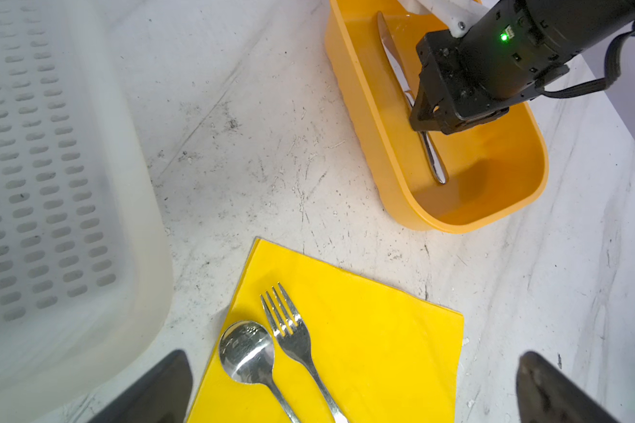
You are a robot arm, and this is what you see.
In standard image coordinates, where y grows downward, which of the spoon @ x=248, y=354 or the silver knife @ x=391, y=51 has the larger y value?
the spoon

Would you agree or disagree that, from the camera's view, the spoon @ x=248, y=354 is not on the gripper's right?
agree

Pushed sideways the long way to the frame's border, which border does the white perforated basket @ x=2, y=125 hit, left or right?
right

